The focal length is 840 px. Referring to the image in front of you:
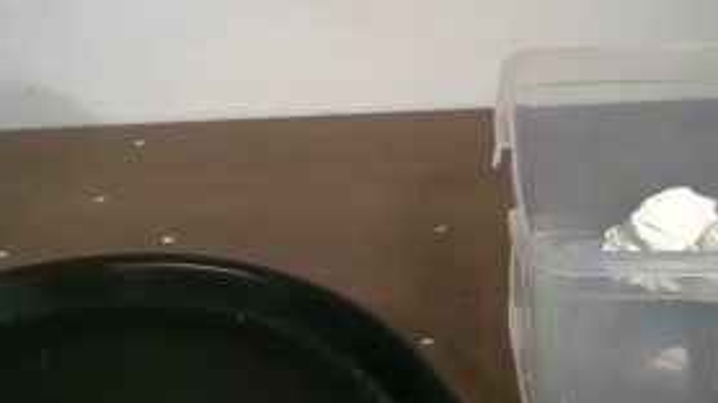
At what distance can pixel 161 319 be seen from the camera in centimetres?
41.6

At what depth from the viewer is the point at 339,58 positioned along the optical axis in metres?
0.618

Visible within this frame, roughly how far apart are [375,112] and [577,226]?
0.760ft

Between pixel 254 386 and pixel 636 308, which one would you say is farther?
pixel 254 386

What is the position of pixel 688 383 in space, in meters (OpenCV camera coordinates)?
(0.112, 0.062, 0.287)

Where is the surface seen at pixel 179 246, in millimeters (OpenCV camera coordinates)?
(-105, 27, 488)

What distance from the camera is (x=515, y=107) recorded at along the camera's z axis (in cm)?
39.3

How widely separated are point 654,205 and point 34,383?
29.9cm

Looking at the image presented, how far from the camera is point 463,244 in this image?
0.466 m

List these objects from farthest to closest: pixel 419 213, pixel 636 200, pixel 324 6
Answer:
pixel 324 6
pixel 419 213
pixel 636 200

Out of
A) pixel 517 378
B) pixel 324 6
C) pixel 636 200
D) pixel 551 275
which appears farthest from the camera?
pixel 324 6

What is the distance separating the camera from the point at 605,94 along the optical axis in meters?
0.409

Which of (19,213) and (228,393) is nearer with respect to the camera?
(228,393)

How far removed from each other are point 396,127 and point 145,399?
305mm

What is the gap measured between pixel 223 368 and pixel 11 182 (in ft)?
0.953

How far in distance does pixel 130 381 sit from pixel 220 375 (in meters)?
0.042

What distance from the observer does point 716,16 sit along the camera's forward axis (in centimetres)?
57.8

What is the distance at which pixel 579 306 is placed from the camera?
0.904 ft

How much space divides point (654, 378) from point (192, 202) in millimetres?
327

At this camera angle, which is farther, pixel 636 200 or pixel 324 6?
pixel 324 6

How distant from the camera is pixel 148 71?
0.636 m

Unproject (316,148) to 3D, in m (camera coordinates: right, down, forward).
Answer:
(-0.030, -0.037, 0.588)

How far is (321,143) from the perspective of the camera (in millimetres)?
596
